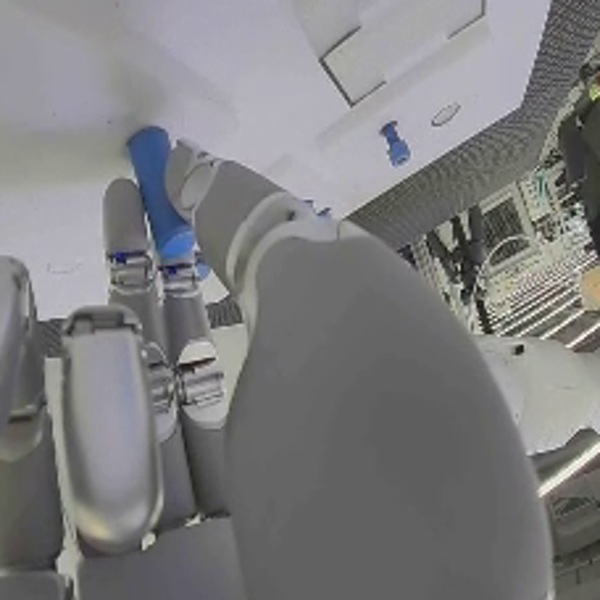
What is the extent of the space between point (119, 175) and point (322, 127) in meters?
0.11

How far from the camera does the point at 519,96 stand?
25.9 cm

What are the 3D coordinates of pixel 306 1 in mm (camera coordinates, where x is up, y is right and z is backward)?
(83, 4, -107)

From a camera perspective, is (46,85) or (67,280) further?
(67,280)

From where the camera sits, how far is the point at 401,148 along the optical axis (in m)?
0.20

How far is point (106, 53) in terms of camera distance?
0.09 m

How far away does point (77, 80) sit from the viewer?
9.0 centimetres

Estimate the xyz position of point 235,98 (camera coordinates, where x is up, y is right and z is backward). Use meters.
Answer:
(0.068, -0.026, -0.139)

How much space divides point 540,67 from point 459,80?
107 millimetres

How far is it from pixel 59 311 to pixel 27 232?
0.12 metres

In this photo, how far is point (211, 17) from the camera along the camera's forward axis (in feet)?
0.32

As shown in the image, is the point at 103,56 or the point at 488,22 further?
the point at 488,22

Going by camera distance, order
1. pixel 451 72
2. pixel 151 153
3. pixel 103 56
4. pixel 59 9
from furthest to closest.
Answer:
pixel 451 72, pixel 151 153, pixel 103 56, pixel 59 9

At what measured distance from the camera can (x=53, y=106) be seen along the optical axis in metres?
0.09

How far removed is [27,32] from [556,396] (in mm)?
497

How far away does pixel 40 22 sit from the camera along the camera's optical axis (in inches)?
2.67

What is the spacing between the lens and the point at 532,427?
0.34 metres
